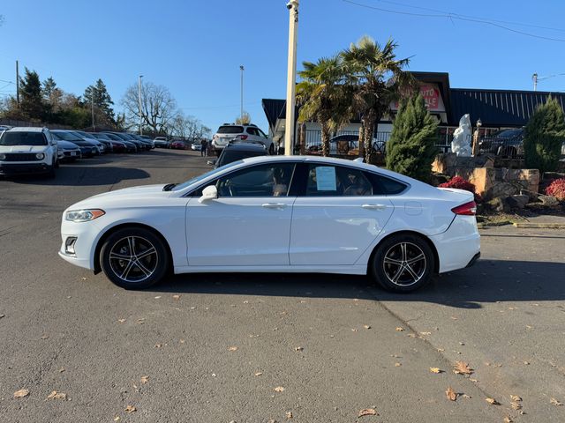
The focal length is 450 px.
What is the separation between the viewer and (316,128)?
27797mm

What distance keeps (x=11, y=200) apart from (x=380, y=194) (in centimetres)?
1065

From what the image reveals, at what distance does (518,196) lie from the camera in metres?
11.9

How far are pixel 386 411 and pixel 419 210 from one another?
2.80 meters

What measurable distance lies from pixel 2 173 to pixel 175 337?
13.8 m

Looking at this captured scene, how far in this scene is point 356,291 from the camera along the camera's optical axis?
17.9 feet

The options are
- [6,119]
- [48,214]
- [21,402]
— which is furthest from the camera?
[6,119]

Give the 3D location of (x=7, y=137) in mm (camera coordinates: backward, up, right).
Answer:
(-15797, 2584, -9639)

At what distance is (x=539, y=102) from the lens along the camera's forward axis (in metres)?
27.5

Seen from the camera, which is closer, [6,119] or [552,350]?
[552,350]

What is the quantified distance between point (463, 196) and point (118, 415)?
4.47 metres

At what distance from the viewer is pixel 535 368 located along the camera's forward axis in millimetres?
3670

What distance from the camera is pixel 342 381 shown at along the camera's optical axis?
339 cm

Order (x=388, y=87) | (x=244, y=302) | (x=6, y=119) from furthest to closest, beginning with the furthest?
1. (x=6, y=119)
2. (x=388, y=87)
3. (x=244, y=302)

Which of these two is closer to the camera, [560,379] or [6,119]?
[560,379]

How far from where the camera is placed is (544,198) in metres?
12.3

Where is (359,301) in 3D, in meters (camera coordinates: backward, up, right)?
(-5.09, -1.02, 0.87)

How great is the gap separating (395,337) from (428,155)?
882 centimetres

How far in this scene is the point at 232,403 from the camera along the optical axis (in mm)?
3055

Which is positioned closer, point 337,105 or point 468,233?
point 468,233

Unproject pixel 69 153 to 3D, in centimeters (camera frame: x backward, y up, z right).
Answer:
(-2102, 270, -994)

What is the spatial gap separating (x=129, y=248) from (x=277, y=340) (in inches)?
87.8

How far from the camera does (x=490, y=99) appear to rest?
28.0 m
